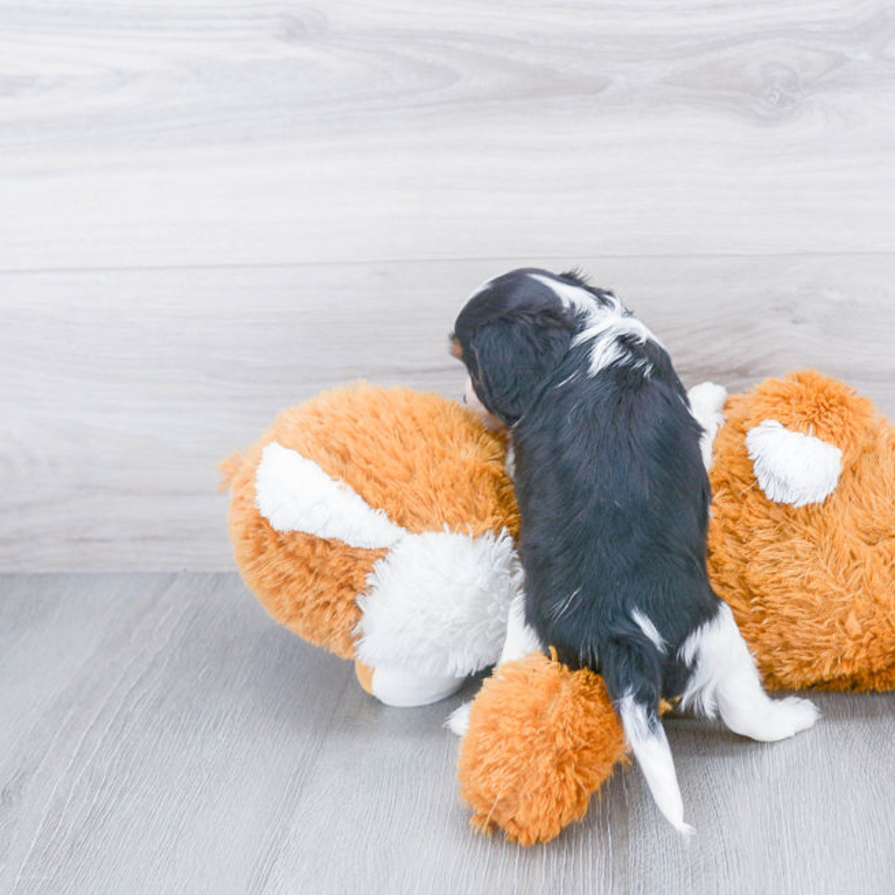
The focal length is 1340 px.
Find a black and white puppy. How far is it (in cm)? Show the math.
Pixel: (612, 511)
Opposite edges: (522, 269), (690, 831)
Size in pixels = √((690 - 522)² + (831 - 269)²) = 587 px
True size ≈ 32.0 cm
Depth = focal length · true size / size in pixels = 1340 · 32.0 / 587 = 73.0 cm
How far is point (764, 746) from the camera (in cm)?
77.6
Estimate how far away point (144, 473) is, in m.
0.966
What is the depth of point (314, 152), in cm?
87.5
